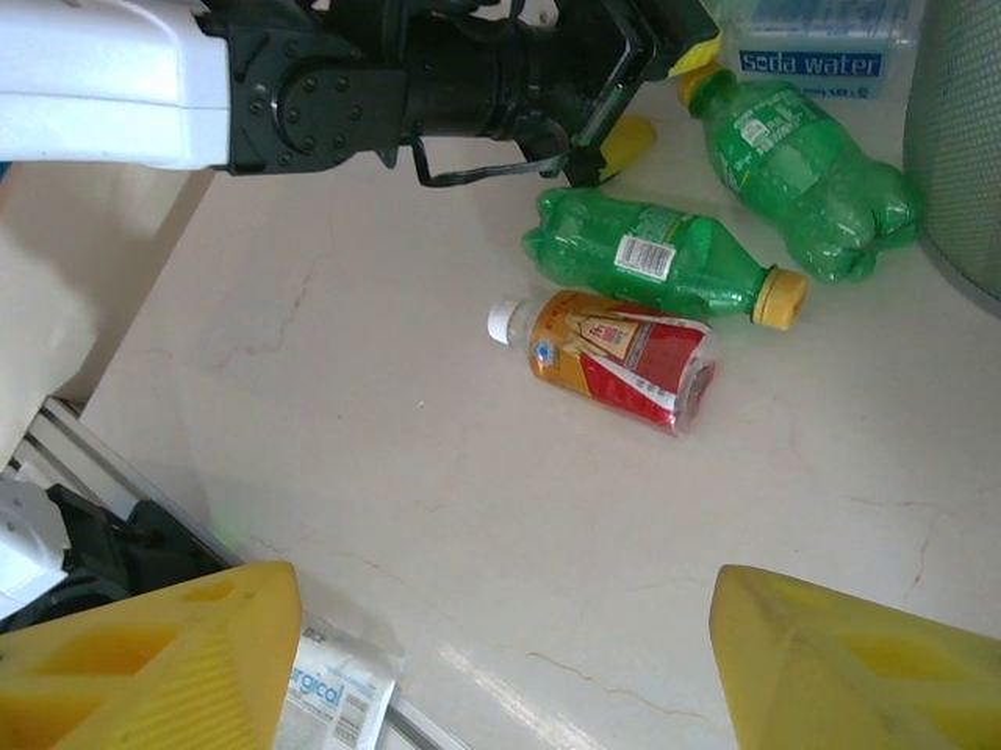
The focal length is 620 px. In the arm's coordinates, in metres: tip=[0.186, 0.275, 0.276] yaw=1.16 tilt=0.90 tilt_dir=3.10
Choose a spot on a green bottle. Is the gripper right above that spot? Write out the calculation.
Green bottle: at (806, 164)
Spot straight below the gripper: (709, 602)
Gap right in the picture ≈ 0.076 m
Gap up in the picture ≈ 0.213 m
Picture right, in the arm's axes = (cos(yaw), sin(yaw)) = (cos(1.16), sin(1.16)) = (0.399, 0.917)
Picture up, in the arm's axes = (-sin(yaw), cos(yaw)) = (-0.917, 0.399)
Move = gap right × picture right + gap up × picture up = 0.076 × (0.399, 0.917) + 0.213 × (-0.917, 0.399) = (-0.165, 0.155) m
New position = tip + move = (0.186, 0.275) + (-0.165, 0.155) = (0.021, 0.430) m
Length of the move = √((-0.165)² + 0.155²) = 0.226 m
Lined up (within 0.02 m)? 0.226 ≥ 0.02, so no
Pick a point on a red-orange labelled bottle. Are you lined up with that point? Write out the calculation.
Red-orange labelled bottle: at (626, 355)
Spot straight below the gripper: (709, 602)
Gap right in the picture ≈ -0.023 m
Gap up in the picture ≈ 0.120 m
Picture right, in the arm's axes = (cos(yaw), sin(yaw)) = (cos(1.16), sin(1.16)) = (0.399, 0.917)
Picture up, in the arm's axes = (-sin(yaw), cos(yaw)) = (-0.917, 0.399)
Move = gap right × picture right + gap up × picture up = -0.023 × (0.399, 0.917) + 0.120 × (-0.917, 0.399) = (-0.119, 0.027) m
New position = tip + move = (0.186, 0.275) + (-0.119, 0.027) = (0.067, 0.302) m
Length of the move = √((-0.119)² + 0.027²) = 0.122 m
Lined up (within 0.02 m)? 0.122 ≥ 0.02, so no
